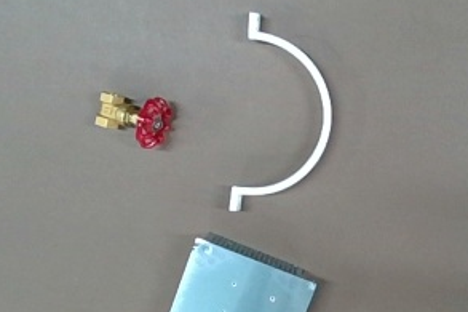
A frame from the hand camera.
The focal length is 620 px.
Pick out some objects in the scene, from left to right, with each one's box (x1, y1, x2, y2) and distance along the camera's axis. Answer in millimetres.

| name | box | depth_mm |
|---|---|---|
| brass valve | [94, 91, 174, 149] | 606 |
| white curved handle | [228, 13, 332, 211] | 628 |

